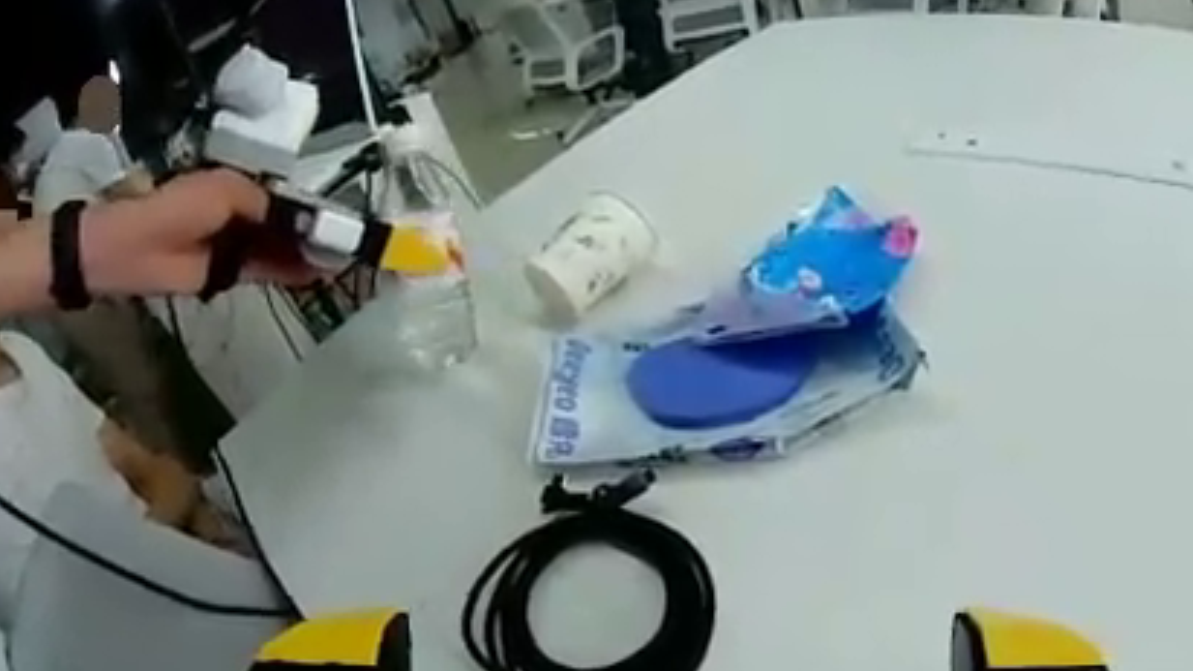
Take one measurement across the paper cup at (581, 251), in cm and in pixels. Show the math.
Real size ≈ 5.7 cm
Edge pixels: (560, 230), (615, 286)
Apparent size = √((615 - 560)² + (286 - 230)²) = 78 px
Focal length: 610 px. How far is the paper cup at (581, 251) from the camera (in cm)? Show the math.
Depth = focal length × real size / apparent size = 610 × 5.7 / 78 = 44.6 cm
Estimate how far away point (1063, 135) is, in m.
0.448
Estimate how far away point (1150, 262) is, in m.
0.299
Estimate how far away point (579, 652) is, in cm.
23.8
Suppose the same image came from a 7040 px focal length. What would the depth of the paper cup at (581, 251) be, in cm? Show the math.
Depth = focal length × real size / apparent size = 7040 × 5.7 / 78 = 514.5 cm
